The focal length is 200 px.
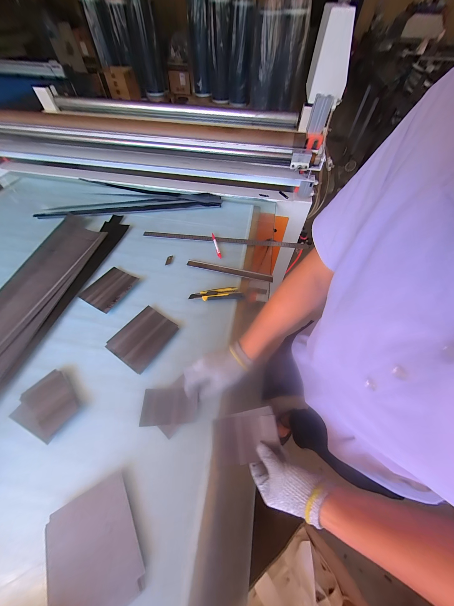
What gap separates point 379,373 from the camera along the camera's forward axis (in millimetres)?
209

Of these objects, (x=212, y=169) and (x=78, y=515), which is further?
(x=212, y=169)

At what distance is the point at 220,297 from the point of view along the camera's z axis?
2.000 ft

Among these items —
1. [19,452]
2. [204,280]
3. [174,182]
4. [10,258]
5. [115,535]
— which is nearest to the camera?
[115,535]

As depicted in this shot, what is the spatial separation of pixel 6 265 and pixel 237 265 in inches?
32.29

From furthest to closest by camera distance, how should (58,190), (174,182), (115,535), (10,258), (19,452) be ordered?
1. (58,190)
2. (174,182)
3. (10,258)
4. (19,452)
5. (115,535)

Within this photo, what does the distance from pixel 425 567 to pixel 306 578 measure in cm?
64.6

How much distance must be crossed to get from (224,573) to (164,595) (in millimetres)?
95

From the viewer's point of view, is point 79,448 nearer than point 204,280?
Yes

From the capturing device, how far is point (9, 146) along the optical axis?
1.042m

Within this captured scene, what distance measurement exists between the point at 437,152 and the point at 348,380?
0.236 meters

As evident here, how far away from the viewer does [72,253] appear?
728mm

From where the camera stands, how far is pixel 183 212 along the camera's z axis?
2.937 ft

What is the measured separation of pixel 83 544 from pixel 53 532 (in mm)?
57

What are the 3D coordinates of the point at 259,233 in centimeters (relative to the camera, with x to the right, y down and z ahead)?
(16.5, -35.9, 104.5)

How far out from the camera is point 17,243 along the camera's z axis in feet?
2.604

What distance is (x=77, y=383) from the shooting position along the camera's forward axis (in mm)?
477

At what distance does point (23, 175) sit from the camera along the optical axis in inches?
46.43

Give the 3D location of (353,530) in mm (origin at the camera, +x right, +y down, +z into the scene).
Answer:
(163, 293, 262)

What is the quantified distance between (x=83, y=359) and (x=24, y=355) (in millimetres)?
157

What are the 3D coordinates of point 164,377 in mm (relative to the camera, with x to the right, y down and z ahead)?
(-152, 182, 495)

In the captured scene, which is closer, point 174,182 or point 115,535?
point 115,535

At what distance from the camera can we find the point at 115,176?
1054 mm
